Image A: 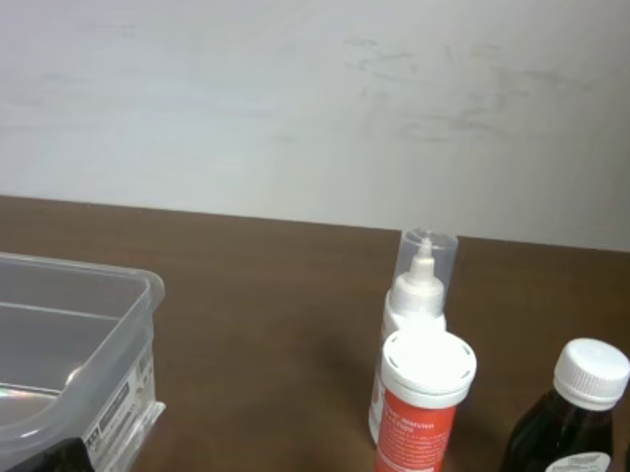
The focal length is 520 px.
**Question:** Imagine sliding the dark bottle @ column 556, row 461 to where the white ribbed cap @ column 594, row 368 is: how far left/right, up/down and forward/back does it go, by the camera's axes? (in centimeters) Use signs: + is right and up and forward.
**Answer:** (0.9, 4.8, -1.8)

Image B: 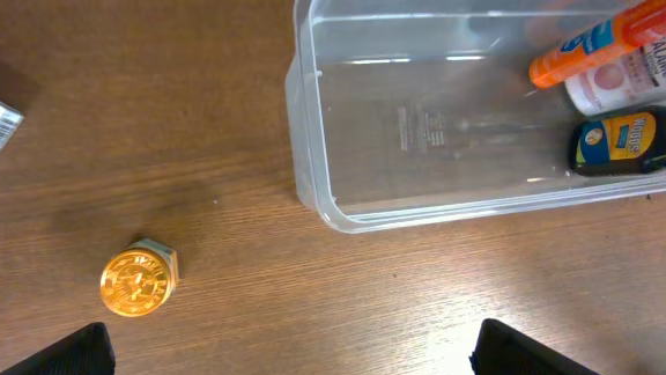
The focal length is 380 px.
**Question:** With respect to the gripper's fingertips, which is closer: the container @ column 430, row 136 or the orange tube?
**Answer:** container

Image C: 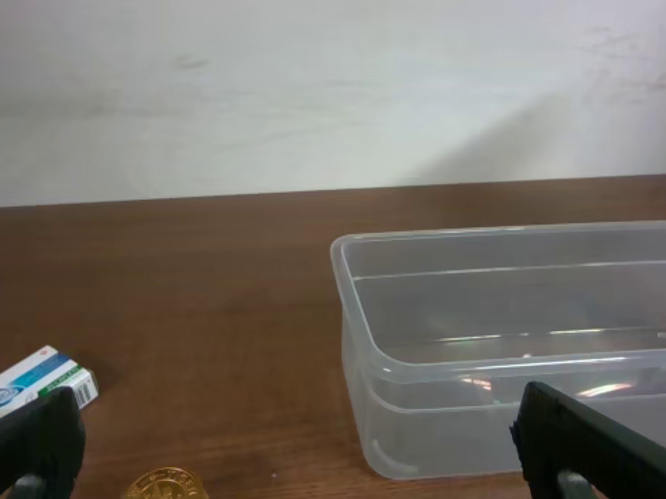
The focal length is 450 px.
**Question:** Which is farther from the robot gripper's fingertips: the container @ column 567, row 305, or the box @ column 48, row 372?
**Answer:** container

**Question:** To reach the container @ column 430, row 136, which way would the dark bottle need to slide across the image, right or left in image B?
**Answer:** left

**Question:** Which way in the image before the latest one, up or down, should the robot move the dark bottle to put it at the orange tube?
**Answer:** up

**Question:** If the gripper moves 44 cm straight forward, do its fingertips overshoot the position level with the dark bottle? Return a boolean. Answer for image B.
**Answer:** True

